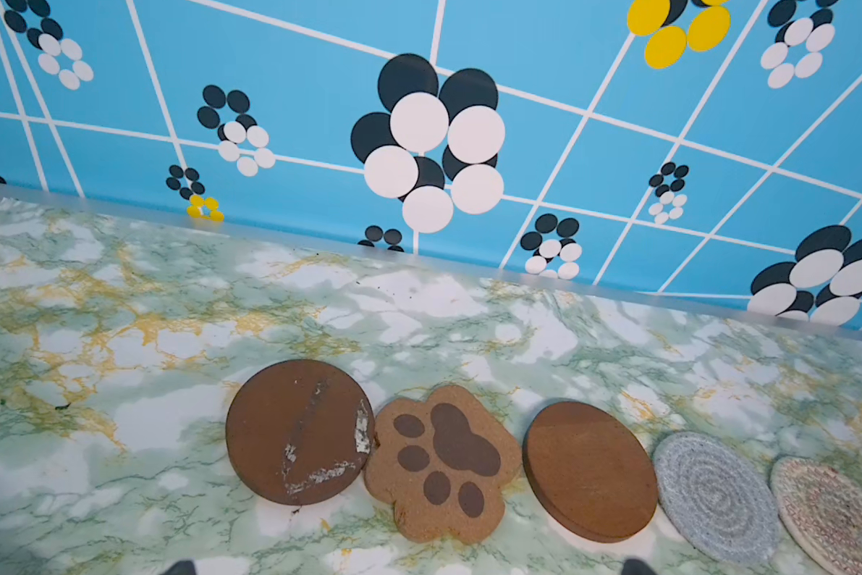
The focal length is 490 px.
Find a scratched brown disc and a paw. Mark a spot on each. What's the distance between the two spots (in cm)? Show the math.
Scratched brown disc: pixel (299, 410), depth ≈ 38.2 cm
Paw: pixel (444, 461), depth ≈ 38.1 cm
Gap in the image plane ≈ 11.9 cm
Depth gap = 38.2 − 38.1 = 0.1 cm
Straight-line distance = √(gap in the image plane² + depth gap²) = √(11.9² + 0.1²) = 11.9 cm
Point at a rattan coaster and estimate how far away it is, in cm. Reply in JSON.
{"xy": [840, 528], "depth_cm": 40.8}
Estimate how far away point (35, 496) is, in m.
0.323
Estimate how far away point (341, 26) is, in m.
0.410
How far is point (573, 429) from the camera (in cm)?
41.9
